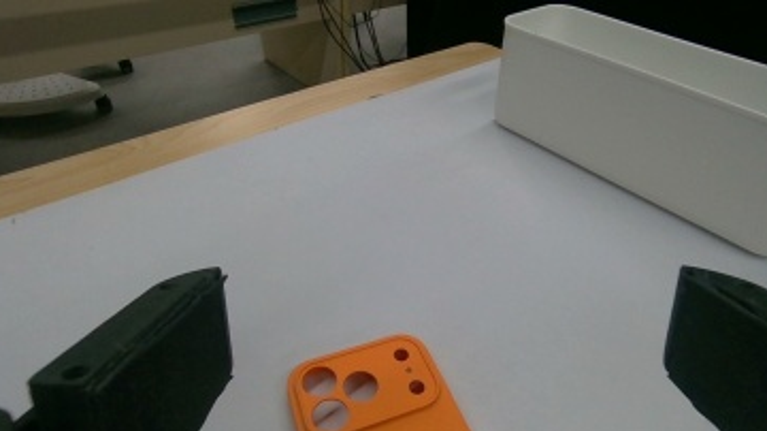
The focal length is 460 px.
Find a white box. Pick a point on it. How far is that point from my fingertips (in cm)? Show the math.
Where the fingertips would meet: pixel (438, 286), depth: about 11.4 cm
White box: pixel (702, 126), depth: about 31.3 cm
Ahead = object depth - fingertip depth = 31.3 - 11.4 = 19.9 cm
Right of the fingertips: about 19.7 cm
Down from the fingertips: about -9.6 cm
Straight-line distance = sqrt(ahead^2 + right^2 + down^2) = sqrt(19.9^2 + 19.7^2 + (-9.6)^2) = 29.6 cm
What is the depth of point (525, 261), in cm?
31.5
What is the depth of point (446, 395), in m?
0.23
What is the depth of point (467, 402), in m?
0.24
